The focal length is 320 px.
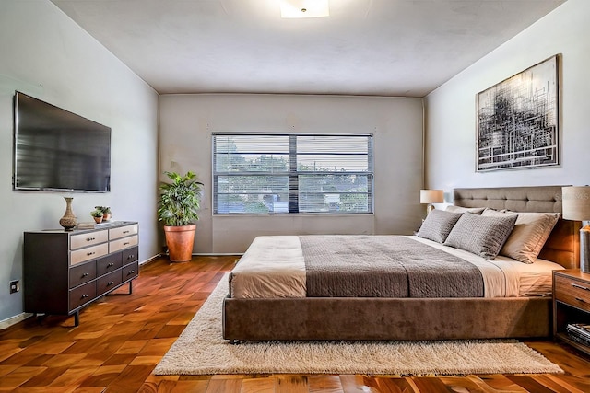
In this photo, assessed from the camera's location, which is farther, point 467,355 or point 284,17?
point 284,17

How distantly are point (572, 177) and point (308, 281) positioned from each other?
2.47 metres

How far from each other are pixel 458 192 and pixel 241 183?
3.43 metres

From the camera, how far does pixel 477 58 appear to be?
13.4 feet

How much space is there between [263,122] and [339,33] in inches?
95.2

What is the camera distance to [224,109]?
18.2 feet

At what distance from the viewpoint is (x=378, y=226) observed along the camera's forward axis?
18.8 ft

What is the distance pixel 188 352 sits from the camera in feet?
7.02

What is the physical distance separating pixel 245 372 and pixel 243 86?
4.33 metres

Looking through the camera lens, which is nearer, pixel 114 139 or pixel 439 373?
pixel 439 373

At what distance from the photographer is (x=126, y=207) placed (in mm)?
4367

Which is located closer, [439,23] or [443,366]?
[443,366]

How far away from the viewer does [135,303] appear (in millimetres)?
3172

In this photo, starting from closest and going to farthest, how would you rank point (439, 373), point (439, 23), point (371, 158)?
point (439, 373), point (439, 23), point (371, 158)

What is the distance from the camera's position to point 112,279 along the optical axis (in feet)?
10.1

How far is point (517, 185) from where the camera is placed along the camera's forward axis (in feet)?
11.2

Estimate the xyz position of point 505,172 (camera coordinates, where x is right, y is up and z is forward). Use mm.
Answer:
(2376, 270, 3602)

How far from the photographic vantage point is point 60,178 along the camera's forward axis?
303 cm

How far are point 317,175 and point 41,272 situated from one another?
4.10 meters

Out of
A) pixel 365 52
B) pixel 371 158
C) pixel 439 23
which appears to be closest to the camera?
pixel 439 23

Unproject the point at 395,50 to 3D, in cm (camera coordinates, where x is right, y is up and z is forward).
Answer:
(121, 177, 386)

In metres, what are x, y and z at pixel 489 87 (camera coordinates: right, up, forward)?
(2.36, 1.32, 3.88)

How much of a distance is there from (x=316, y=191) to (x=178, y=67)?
2918 millimetres
